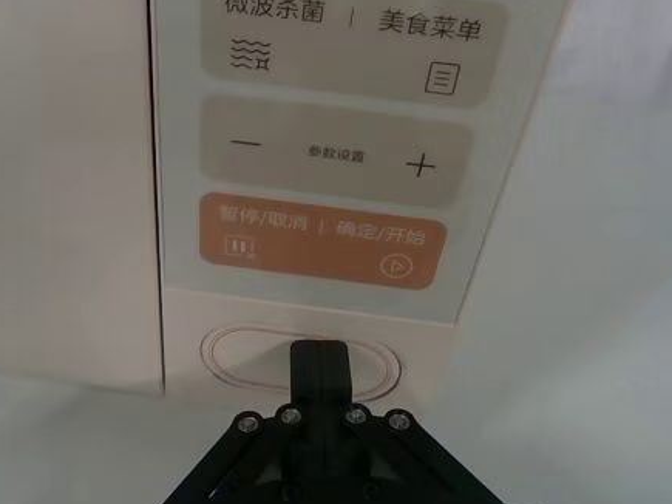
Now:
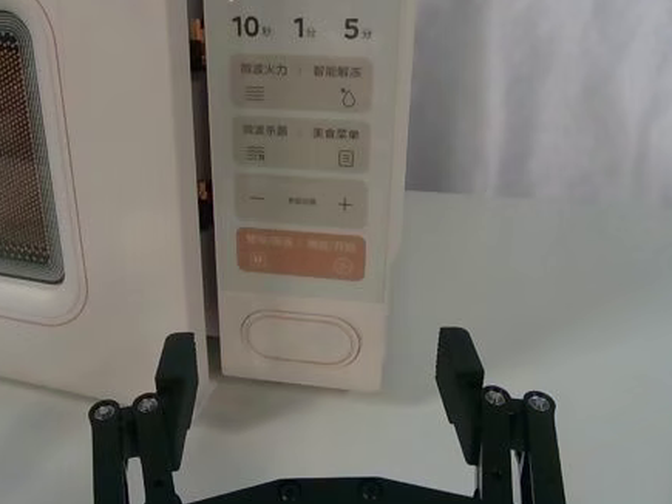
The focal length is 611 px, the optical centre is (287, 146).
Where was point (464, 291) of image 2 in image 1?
[501, 234]
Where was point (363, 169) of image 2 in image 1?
[474, 101]
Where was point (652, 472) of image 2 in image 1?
out of view
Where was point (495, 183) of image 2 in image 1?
hidden
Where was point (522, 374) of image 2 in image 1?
[599, 375]
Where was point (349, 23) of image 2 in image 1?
out of view
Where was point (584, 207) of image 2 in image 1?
[627, 112]
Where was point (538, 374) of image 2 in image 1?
[620, 374]
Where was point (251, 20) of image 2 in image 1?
out of view
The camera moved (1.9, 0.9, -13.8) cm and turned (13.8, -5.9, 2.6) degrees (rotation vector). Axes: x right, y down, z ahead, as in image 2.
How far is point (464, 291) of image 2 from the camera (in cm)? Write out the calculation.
In image 1: (501, 234)
Lens distortion: small
Corrected for the turn = (501, 234) rotated by (-13.8, 5.9, -2.6) degrees = (600, 388)
Parallax in x = 600 − 464 = 136 px
Pixels from centre = 600 − 287 = 313 px
Depth = (focal length × move right − pixels from centre × move ahead) / parallax = (611 × 1.9 − 313 × (-13.8)) / 136 = (1160.9 − (-4319.4)) / 136 = 5480.3 / 136 = 40.3 cm
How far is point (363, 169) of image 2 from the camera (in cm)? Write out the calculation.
In image 1: (474, 101)
Lens distortion: small
Corrected for the turn = (474, 101) rotated by (-13.8, 5.9, -2.6) degrees = (549, 240)
Parallax in x = 549 − 363 = 186 px
Pixels from centre = 549 − 287 = 262 px
Depth = (focal length × move right − pixels from centre × move ahead) / parallax = (611 × 1.9 − 262 × (-13.8)) / 186 = (1160.9 − (-3615.6)) / 186 = 4776.5 / 186 = 25.7 cm
